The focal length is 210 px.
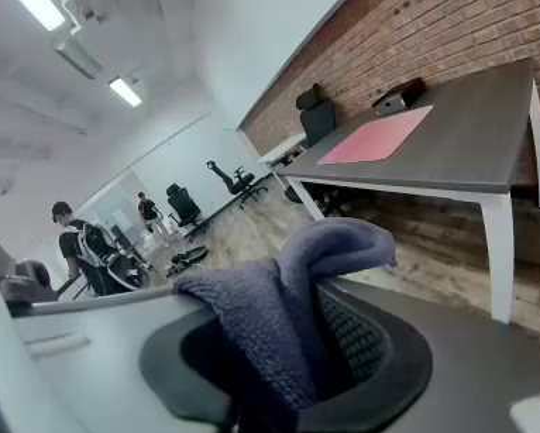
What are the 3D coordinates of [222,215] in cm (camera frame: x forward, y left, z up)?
(481.3, 107.4, 1.8)

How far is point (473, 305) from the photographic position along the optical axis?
2.272 ft

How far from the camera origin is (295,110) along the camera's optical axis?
219.2cm

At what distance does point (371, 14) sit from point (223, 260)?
114.48 inches

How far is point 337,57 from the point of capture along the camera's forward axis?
46.04 inches

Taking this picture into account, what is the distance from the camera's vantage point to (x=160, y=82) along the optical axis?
3621 millimetres

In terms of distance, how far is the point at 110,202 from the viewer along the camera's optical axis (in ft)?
14.640

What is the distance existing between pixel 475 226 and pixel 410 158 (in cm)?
88.8

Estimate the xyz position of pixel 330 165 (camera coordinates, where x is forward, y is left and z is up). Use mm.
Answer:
(870, -259, 213)

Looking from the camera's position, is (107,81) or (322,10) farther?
(107,81)

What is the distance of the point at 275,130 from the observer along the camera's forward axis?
10.119 feet

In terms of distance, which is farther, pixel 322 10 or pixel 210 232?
pixel 210 232

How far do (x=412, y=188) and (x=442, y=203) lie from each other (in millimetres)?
1090

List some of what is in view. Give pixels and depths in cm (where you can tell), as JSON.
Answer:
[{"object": "cloth", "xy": [279, 312], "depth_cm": 9.1}, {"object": "person", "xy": [90, 250]}]

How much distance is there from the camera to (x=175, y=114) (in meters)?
4.210

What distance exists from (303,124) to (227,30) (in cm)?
139.6

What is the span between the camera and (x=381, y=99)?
0.964 metres

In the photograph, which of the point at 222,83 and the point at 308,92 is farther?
the point at 222,83
